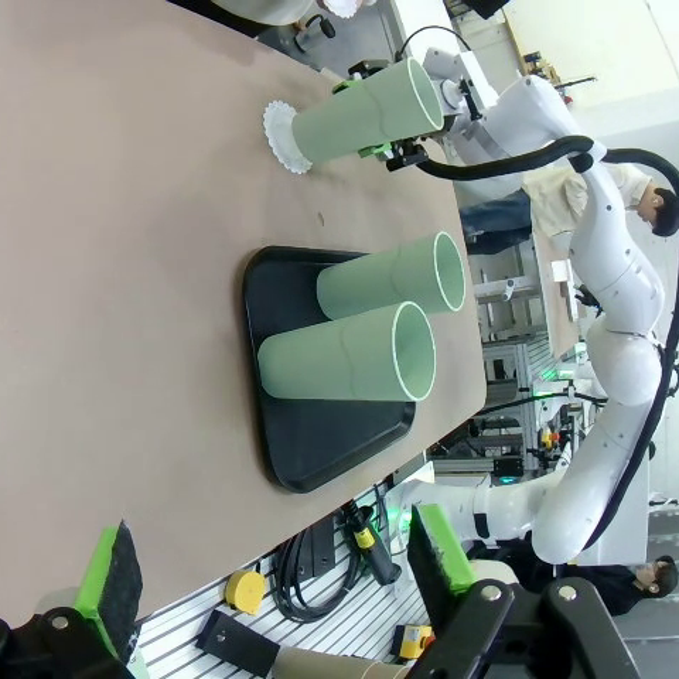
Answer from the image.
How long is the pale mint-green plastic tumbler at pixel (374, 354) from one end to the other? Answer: 16.9 cm
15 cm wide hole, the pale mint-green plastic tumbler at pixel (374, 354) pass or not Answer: yep
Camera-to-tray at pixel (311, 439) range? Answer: 56.5 cm
